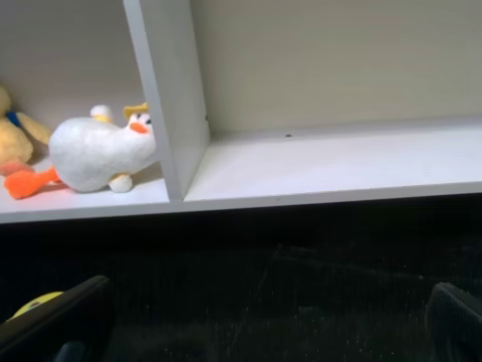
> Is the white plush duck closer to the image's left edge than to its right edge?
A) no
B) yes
B)
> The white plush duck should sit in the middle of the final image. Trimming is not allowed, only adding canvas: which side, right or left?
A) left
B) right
A)
